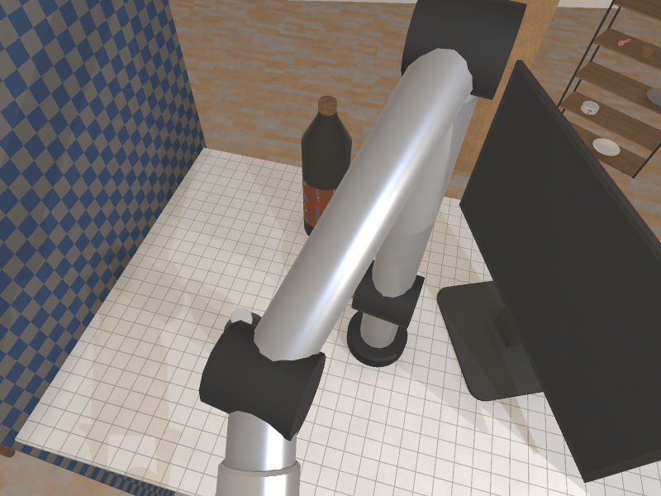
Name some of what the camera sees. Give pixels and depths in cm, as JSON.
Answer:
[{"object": "monitor", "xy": [560, 287], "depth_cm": 58.5}, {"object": "bottle", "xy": [323, 159], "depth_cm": 72.8}]

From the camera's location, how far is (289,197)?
98.3 cm

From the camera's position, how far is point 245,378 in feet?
1.182

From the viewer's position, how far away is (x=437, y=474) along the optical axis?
25.92 inches

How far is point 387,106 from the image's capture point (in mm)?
387

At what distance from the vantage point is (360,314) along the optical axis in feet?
2.541

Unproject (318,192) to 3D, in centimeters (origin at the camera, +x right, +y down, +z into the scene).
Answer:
(-2.2, -10.2, 79.3)

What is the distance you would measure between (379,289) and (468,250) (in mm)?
377

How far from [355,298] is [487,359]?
29.8 cm

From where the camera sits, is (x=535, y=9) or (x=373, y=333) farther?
(x=535, y=9)

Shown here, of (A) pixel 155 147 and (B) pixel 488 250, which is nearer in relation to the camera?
(B) pixel 488 250

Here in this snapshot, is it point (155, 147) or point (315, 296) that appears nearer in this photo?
point (315, 296)

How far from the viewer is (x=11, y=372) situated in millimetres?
636

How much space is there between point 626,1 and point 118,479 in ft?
8.729

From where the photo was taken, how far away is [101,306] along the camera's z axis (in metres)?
0.809

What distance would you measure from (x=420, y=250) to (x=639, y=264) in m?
0.230

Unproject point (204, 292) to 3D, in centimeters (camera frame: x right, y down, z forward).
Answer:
(-24.1, 8.5, 83.2)

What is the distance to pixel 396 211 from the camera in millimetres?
379
